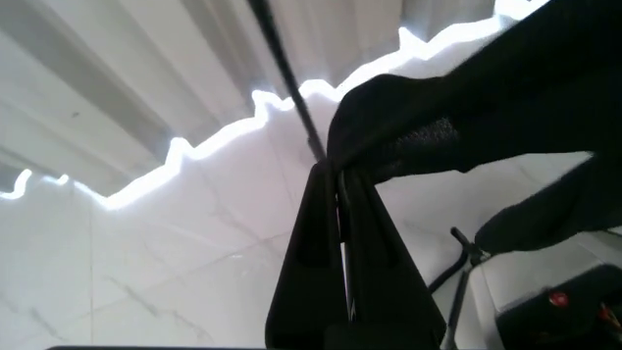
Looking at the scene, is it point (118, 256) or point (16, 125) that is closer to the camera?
point (16, 125)

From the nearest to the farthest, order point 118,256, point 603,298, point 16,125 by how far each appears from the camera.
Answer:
point 603,298 → point 16,125 → point 118,256

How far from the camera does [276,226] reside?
1.05 metres

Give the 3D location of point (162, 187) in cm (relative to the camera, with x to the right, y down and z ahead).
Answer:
(-55.8, 4.8, 118.1)

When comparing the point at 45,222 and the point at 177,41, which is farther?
the point at 45,222

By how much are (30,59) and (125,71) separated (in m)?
0.21

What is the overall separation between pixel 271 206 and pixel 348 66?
600 mm

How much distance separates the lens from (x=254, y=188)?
111.8 cm

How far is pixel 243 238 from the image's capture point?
105.2cm

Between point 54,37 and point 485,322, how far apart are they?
3.871ft

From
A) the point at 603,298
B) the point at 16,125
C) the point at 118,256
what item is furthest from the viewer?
the point at 118,256

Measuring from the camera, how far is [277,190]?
43.28 inches

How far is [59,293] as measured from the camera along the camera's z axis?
1.09 metres

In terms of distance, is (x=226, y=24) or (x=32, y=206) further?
(x=32, y=206)

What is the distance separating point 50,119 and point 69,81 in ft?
0.50

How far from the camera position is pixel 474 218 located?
0.95 meters

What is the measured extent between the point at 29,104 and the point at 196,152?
50.4 cm

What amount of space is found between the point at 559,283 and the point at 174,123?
3.866 ft

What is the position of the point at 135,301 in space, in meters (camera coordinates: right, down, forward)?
(-0.577, 0.418, 1.028)

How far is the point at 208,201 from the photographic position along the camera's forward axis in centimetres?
112.8

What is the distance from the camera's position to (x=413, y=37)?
122.2 cm

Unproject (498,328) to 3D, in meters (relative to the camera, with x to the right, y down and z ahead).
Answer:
(0.374, 0.307, 0.628)

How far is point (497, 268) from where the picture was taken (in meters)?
0.66
